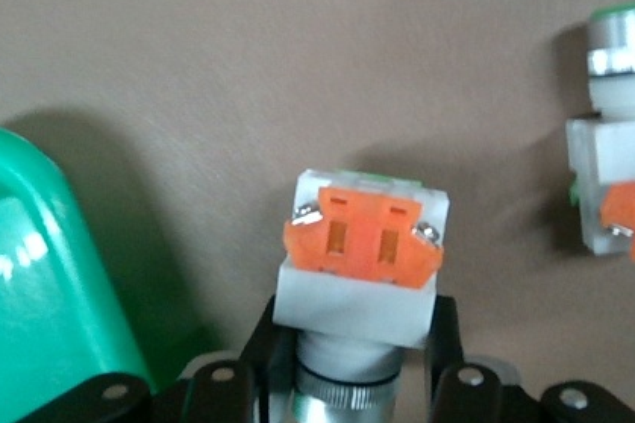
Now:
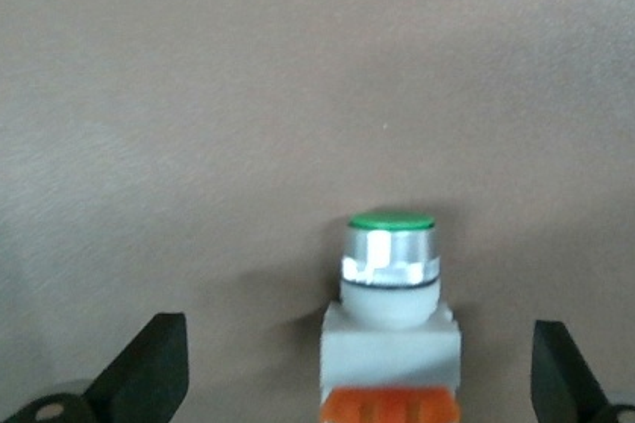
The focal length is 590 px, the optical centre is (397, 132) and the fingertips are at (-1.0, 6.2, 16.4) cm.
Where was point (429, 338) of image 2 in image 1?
out of view
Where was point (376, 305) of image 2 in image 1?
out of view
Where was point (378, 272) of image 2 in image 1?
out of view
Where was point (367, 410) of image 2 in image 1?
out of view
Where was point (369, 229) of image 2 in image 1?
[622, 11]
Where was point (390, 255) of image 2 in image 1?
out of view
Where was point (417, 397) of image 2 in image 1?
out of view
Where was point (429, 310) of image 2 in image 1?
out of view
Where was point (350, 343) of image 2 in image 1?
[626, 133]
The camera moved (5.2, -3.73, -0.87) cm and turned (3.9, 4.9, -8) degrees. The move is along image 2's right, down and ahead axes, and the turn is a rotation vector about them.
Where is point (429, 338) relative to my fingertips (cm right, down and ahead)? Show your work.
Same point in image 1: out of view, so can't triangulate
Depth by eye ≈ 15.0 cm
Right of the camera = (x − centre x) × depth ÷ focal length = (429 − 397) × 15.0 ÷ 590 = 0.8 cm
Down from the camera = (y − centre y) × depth ÷ focal length = (338 − 132) × 15.0 ÷ 590 = 5.2 cm
From the fingertips = (right, down, depth) − fingertips = (0.8, 5.2, 15.0) − (-1.0, 6.2, 16.4) = (1.8, -1.0, -1.4) cm
Would the fingertips close on that exact spot? maybe
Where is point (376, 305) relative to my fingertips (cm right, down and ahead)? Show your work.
Same point in image 1: out of view, so can't triangulate
Depth by eye ≈ 15.2 cm
Right of the camera = (x − centre x) × depth ÷ focal length = (376 − 397) × 15.2 ÷ 590 = -0.5 cm
Down from the camera = (y − centre y) × depth ÷ focal length = (305 − 132) × 15.2 ÷ 590 = 4.5 cm
From the fingertips = (right, down, depth) − fingertips = (-0.5, 4.5, 15.2) − (-1.0, 6.2, 16.4) = (0.5, -1.7, -1.2) cm
Would the fingertips close on that exact spot? no
